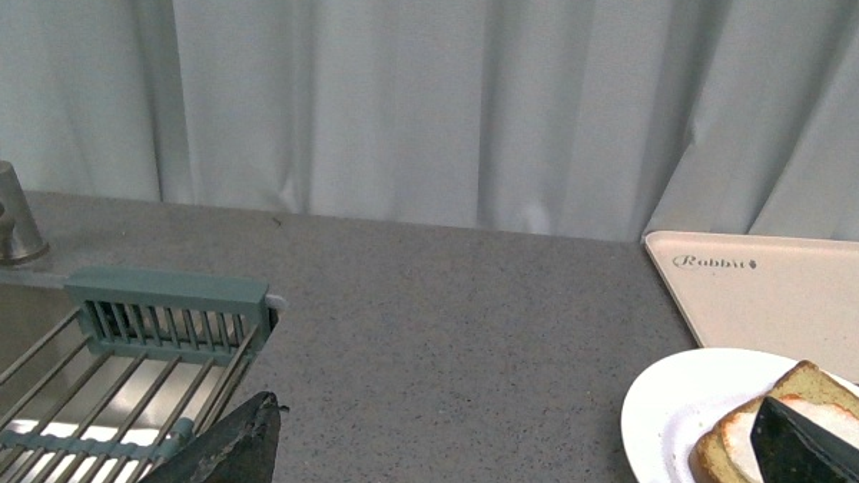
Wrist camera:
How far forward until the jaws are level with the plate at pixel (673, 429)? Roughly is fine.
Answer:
It's 24cm.
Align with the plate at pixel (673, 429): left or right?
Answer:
Right, as far as I can tell.
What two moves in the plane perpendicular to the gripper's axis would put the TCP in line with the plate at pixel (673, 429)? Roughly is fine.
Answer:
Move 15cm to the right and 22cm down.
